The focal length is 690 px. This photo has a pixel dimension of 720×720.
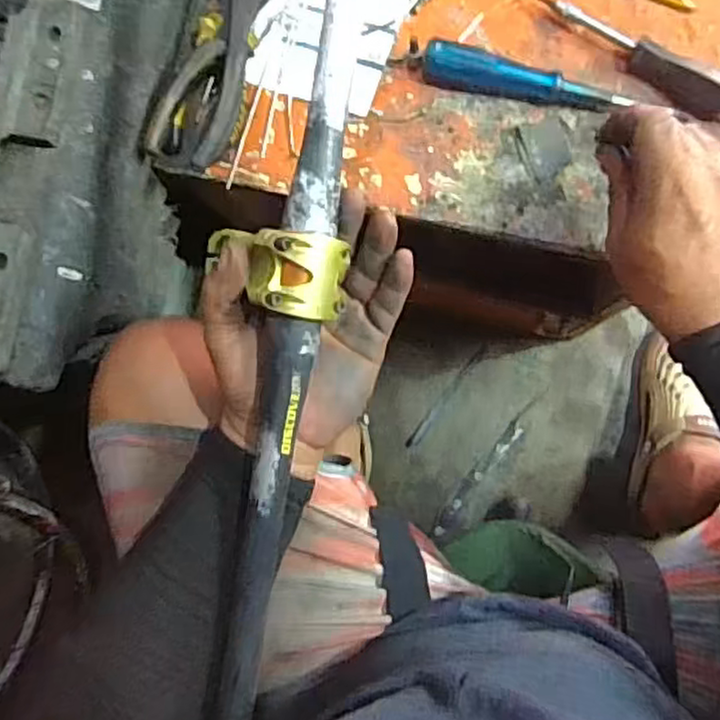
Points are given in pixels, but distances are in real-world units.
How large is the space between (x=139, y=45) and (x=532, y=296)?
493 millimetres

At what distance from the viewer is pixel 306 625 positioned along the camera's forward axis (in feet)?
1.590

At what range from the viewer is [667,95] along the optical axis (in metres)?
0.502

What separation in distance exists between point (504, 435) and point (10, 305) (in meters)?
0.678

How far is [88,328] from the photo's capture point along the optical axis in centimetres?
52.2

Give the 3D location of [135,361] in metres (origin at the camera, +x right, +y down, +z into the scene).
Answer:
(-0.152, 0.001, 0.484)

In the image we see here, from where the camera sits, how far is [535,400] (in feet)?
3.174

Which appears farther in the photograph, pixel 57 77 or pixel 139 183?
pixel 139 183

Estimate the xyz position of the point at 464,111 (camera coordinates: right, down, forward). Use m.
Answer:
(0.081, -0.192, 0.530)

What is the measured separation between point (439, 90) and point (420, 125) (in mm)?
31

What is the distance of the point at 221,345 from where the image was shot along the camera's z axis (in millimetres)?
404

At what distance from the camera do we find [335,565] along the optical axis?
0.502 m

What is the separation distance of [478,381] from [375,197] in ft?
1.645

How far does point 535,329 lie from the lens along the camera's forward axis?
0.834m

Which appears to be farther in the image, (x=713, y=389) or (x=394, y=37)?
(x=394, y=37)

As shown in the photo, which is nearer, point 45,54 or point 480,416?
point 45,54

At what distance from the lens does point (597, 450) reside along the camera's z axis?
96.0 cm

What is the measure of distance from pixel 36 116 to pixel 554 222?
0.371 m

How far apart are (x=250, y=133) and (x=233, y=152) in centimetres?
2.0

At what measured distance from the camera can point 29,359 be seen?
0.486m

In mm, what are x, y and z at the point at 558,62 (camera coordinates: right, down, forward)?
(154, -230, 524)

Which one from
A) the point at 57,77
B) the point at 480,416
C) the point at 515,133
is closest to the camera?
the point at 57,77

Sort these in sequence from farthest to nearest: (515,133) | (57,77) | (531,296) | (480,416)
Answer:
(480,416)
(531,296)
(515,133)
(57,77)
